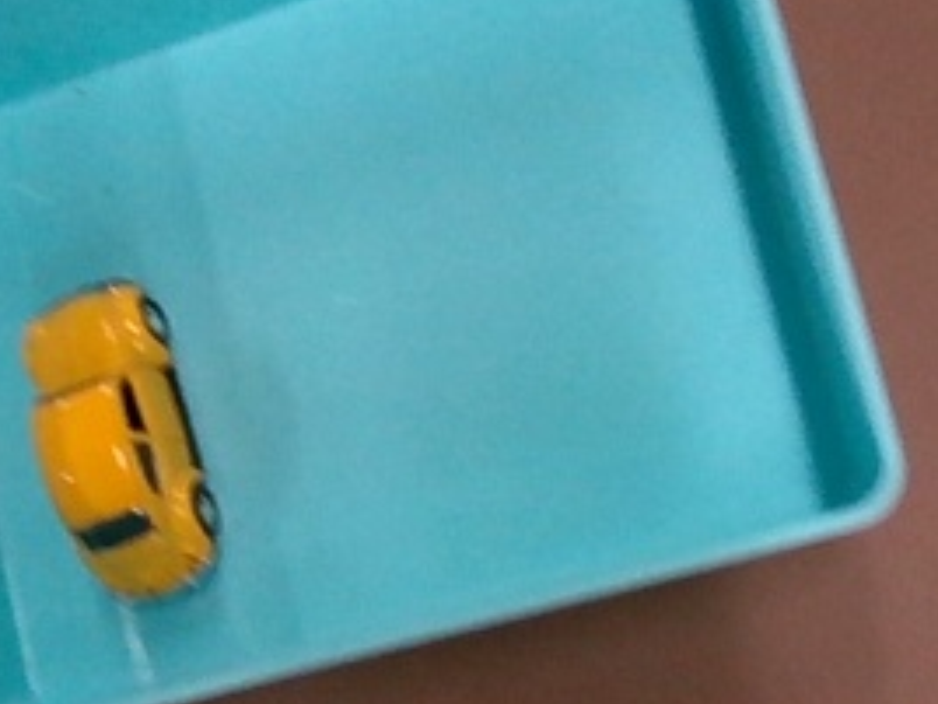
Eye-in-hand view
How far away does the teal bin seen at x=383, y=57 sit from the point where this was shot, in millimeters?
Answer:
about 459 millimeters
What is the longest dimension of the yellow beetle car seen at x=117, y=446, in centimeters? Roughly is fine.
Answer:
about 10 centimeters
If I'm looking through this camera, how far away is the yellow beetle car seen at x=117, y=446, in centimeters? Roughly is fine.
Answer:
about 43 centimeters
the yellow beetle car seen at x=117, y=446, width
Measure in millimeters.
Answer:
about 49 millimeters
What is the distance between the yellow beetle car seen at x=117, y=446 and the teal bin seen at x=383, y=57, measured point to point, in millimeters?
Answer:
about 158 millimeters
